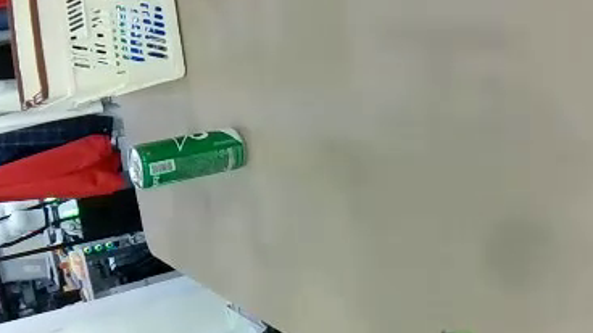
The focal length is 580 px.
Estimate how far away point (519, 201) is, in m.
0.362
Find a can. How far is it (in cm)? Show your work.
Location: (187, 156)
Edge pixels: (129, 169), (246, 146)
Span in the image = √((246 − 129)² + (169 − 146)²) = 119 px
Actual span ≈ 14.1 cm
Depth = focal length × actual span / span in the image = 580 × 14.1 / 119 = 68.7 cm
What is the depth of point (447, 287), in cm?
44.0
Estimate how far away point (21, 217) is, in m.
3.056
